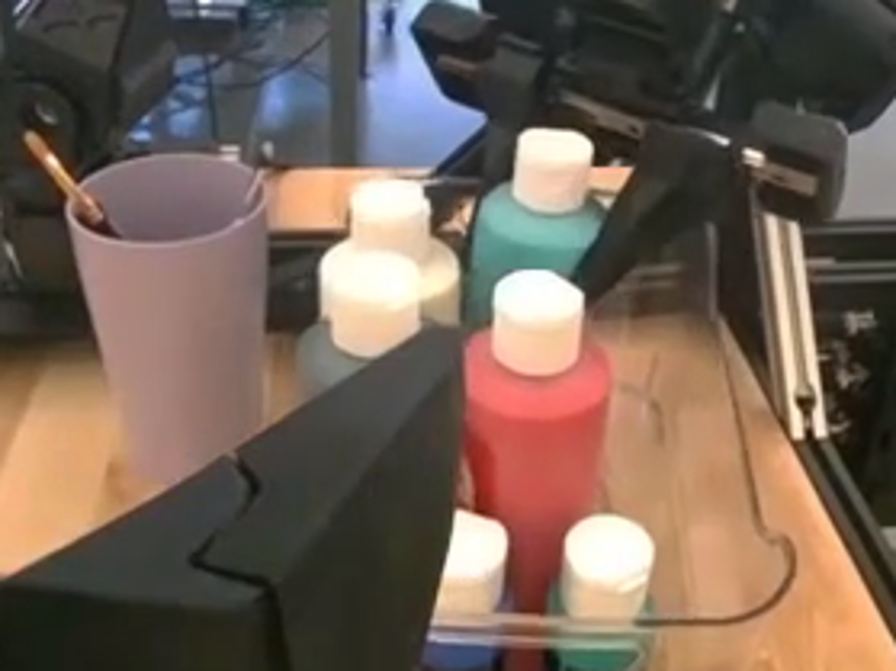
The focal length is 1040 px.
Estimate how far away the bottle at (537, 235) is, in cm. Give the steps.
Real span: about 4.3 cm
Edge pixels: (480, 202), (577, 259)
Apparent span = sqrt((577 - 480)^2 + (259 - 202)^2) = 113 px
Depth = focal length * real span / apparent span = 1040 * 4.3 / 113 = 39.6 cm
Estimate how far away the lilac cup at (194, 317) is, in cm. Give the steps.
Real span: about 6.5 cm
Edge pixels: (93, 323), (263, 313)
Apparent span = sqrt((263 - 93)^2 + (323 - 313)^2) = 170 px
Depth = focal length * real span / apparent span = 1040 * 6.5 / 170 = 39.8 cm
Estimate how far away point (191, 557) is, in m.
0.060
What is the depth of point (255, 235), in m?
0.423
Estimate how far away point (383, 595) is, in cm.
7.7
